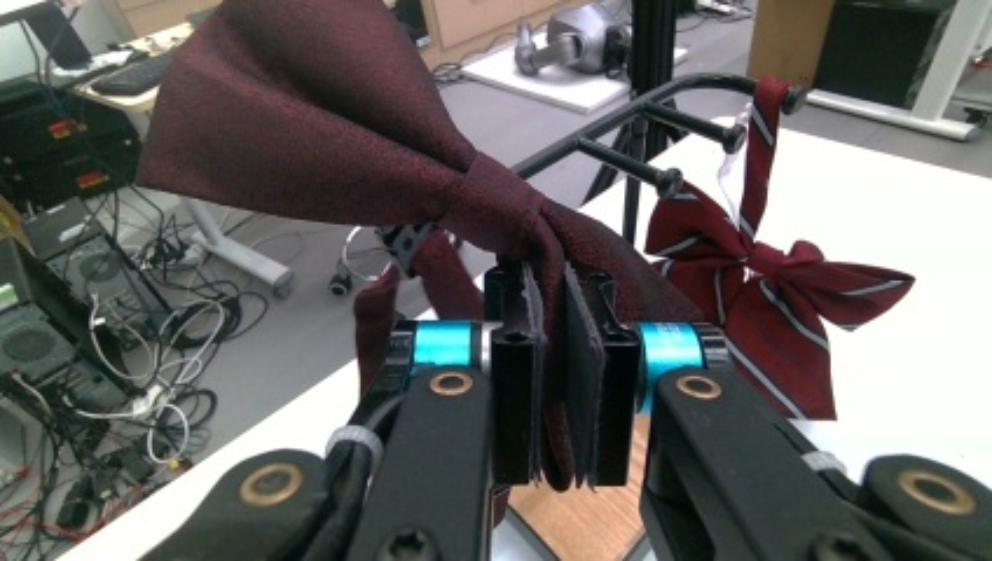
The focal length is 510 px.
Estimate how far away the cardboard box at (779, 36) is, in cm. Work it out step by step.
Physical span ≈ 25.6 cm
Opposite edges: (753, 32), (822, 44)
Span in the image = √((822 − 753)² + (44 − 32)²) = 70 px
Distance = focal length × physical span / span in the image = 510 × 25.6 / 70 = 186.5 cm
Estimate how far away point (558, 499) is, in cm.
28.8
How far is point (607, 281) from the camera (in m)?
0.094
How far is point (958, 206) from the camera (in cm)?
45.8
